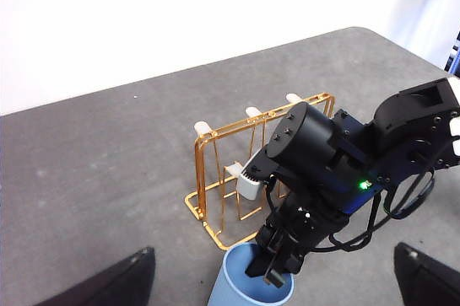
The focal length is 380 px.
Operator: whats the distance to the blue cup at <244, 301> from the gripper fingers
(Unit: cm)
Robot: 26
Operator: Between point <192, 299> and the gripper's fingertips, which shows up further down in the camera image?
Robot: point <192, 299>
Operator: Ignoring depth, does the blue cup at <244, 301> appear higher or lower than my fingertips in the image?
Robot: lower
